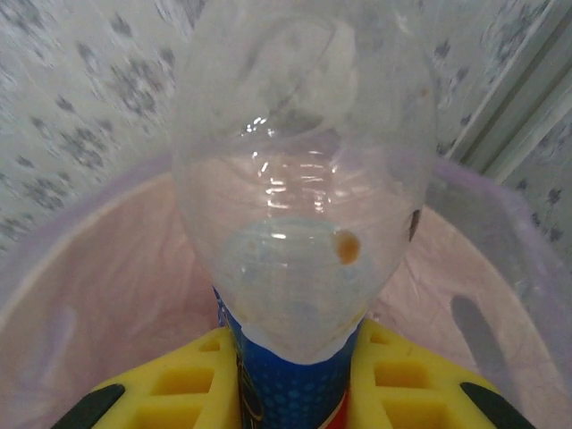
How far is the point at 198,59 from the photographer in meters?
0.249

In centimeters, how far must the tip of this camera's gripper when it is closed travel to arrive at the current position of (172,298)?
23.1

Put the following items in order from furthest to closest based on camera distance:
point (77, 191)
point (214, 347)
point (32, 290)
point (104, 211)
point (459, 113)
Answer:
1. point (77, 191)
2. point (459, 113)
3. point (104, 211)
4. point (32, 290)
5. point (214, 347)

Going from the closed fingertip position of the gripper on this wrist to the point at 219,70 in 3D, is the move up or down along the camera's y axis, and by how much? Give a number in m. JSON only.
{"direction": "up", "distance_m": 0.140}

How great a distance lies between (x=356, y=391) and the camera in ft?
0.199

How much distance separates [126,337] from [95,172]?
0.166m

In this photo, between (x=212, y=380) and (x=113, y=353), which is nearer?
(x=212, y=380)

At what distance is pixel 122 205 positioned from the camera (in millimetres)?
199

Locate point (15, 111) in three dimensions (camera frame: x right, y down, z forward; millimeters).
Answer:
(-215, -82, 273)

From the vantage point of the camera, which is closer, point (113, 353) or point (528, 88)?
point (113, 353)

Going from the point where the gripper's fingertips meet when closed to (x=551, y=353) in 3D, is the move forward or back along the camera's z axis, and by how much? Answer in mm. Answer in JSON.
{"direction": "forward", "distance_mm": 72}

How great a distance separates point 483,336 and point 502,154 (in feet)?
0.612

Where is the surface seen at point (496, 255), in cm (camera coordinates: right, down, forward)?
(11.7, 2.3, 19.4)

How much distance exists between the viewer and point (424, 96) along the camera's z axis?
0.297 m

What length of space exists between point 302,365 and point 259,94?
229 millimetres

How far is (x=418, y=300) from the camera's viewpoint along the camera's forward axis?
25.6 centimetres

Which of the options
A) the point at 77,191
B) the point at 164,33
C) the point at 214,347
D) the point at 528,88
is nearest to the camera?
the point at 214,347

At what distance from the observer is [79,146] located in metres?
0.307

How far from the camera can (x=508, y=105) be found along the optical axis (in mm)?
293

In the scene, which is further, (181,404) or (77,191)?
(77,191)

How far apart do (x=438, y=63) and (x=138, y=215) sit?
250 millimetres

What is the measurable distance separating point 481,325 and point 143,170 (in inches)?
8.82

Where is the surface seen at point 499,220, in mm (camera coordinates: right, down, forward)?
(117, 3, 192)

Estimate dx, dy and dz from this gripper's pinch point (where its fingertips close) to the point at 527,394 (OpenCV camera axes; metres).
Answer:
(0.120, 0.055, 0.080)

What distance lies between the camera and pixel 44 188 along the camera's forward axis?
1.132 ft

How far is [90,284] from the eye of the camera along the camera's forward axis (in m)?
0.199

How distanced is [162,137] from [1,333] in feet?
0.657
